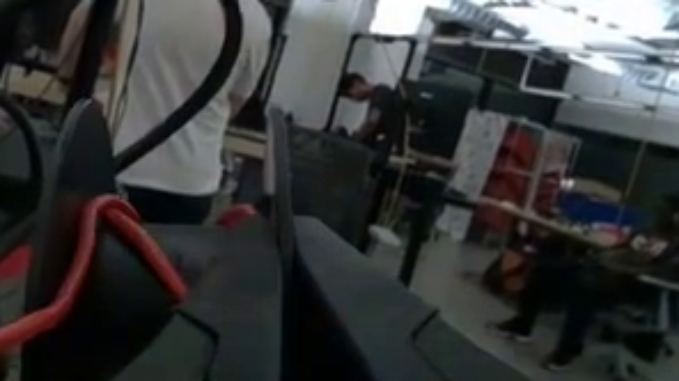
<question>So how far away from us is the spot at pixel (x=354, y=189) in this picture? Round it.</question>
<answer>3.3 meters.</answer>
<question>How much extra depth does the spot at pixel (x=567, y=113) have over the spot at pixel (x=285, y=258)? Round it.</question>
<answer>5.4 meters.</answer>
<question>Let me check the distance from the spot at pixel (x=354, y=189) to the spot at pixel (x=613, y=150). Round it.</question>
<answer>2.7 meters.</answer>
